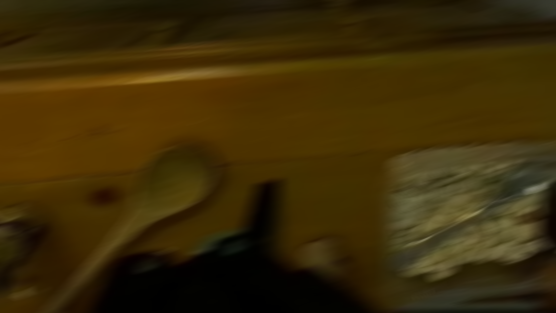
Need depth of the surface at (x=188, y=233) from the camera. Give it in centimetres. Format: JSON {"value_cm": 46.9}
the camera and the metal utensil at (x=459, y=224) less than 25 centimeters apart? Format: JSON {"value": false}
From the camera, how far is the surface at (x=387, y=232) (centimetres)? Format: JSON {"value_cm": 40.6}
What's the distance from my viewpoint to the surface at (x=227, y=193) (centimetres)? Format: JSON {"value_cm": 45.2}
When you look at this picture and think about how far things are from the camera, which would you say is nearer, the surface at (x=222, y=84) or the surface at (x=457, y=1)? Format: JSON {"value": "surface at (x=222, y=84)"}
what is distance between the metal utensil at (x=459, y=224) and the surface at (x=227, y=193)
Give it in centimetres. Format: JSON {"value_cm": 20.9}
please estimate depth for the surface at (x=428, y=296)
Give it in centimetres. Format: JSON {"value_cm": 42.6}
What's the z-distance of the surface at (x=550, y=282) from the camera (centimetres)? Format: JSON {"value_cm": 42.0}
